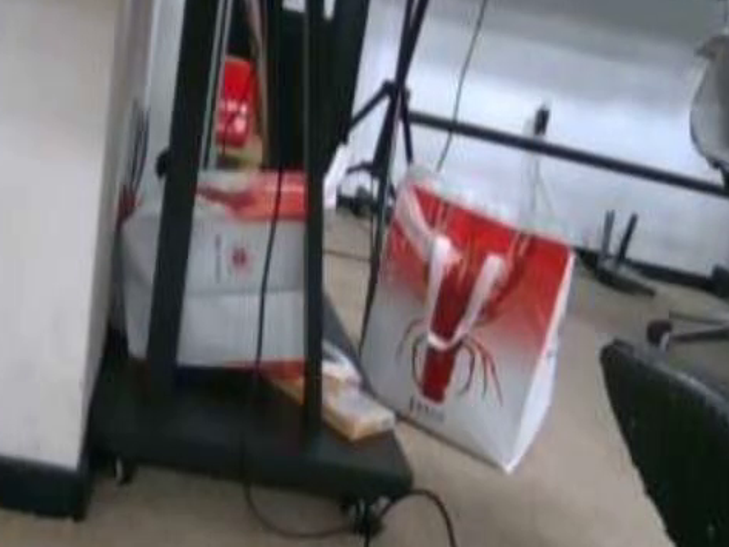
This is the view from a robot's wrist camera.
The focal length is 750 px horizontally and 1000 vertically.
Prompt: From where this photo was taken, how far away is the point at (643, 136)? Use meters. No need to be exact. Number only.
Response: 3.2

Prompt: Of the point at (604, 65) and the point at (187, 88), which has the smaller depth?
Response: point at (187, 88)

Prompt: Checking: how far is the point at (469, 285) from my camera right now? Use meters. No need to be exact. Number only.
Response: 1.3

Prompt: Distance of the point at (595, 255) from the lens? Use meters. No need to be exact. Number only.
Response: 3.2

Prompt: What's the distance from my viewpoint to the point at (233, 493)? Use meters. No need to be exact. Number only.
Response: 1.0

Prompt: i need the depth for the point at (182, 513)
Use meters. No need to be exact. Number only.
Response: 0.9

